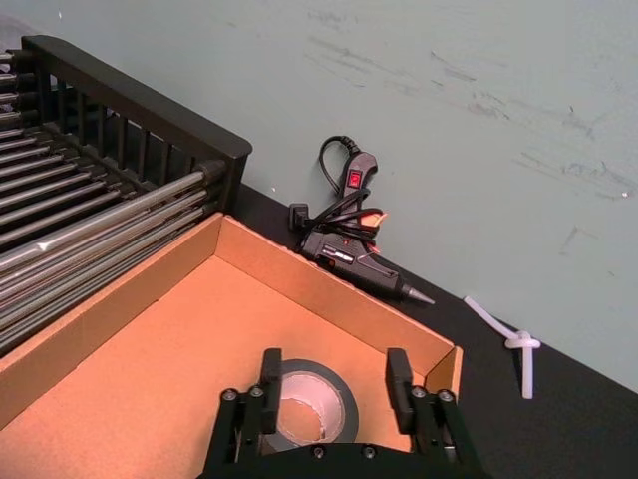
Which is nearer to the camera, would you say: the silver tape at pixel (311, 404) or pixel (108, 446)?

pixel (108, 446)

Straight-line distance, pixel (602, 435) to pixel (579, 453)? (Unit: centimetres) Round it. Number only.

4

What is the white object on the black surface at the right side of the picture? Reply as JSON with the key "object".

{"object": "a white tube or cord tied in a knot"}

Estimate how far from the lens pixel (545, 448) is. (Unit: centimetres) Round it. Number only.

27

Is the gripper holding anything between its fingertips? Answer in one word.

No

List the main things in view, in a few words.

Cardboard box, tape roll, glue gun or soldering tool, knotted white cord, metal-rod rack, gripper

